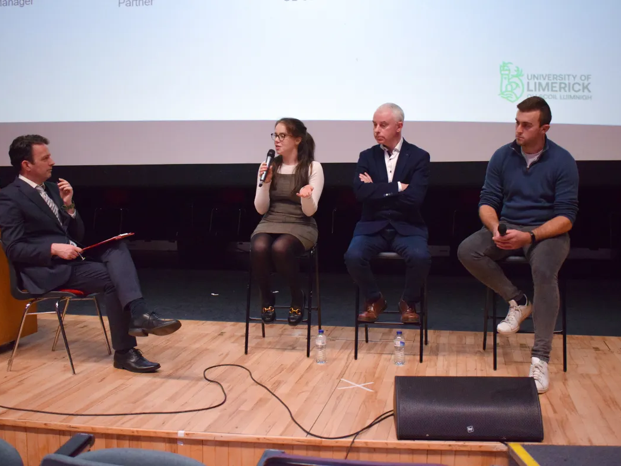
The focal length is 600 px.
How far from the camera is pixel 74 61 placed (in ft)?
12.6

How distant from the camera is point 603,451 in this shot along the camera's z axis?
5.89ft

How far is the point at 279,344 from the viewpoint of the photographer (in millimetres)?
3097

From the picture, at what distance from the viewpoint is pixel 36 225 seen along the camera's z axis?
2632mm

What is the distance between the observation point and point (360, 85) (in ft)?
11.9

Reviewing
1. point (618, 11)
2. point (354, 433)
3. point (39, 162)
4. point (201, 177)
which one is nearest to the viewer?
point (354, 433)

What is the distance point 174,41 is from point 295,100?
875 mm

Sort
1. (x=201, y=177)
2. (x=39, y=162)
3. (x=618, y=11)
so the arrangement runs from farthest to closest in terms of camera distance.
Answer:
(x=201, y=177) → (x=618, y=11) → (x=39, y=162)

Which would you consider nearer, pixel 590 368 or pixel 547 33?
pixel 590 368

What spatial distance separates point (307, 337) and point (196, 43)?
79.3 inches

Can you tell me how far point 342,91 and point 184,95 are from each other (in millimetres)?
1005

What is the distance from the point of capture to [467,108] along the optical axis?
3572mm

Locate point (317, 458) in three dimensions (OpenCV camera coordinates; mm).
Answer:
(11, 359, 951)

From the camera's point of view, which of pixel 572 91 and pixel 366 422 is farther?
pixel 572 91

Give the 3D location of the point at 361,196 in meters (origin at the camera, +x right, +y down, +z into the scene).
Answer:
(0.25, -0.18, 2.86)

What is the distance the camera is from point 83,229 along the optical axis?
115 inches

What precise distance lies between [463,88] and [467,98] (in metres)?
0.06

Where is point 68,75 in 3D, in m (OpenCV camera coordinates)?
(-1.58, -1.02, 3.85)

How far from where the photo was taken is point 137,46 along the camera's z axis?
3.79m

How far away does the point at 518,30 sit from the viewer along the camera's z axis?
350 centimetres

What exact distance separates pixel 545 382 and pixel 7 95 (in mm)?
3629

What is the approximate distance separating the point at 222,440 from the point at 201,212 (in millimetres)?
3845

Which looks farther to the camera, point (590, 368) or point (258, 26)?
point (258, 26)
